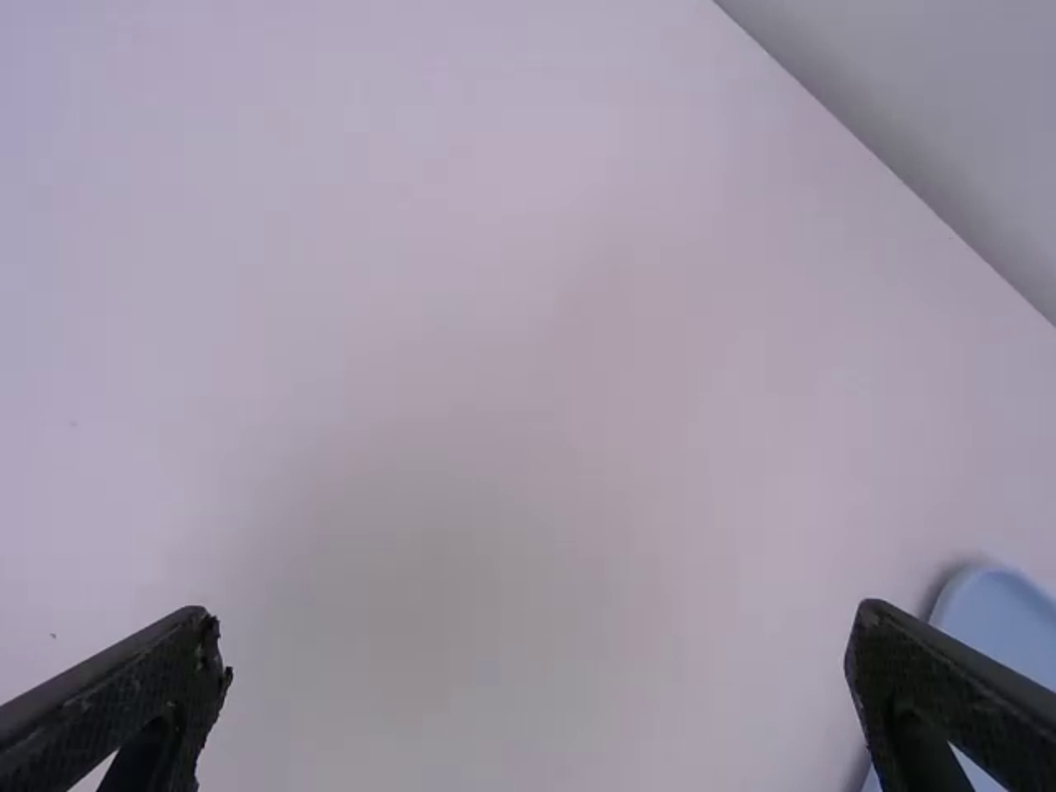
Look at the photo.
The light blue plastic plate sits 0.301 meters from the camera.
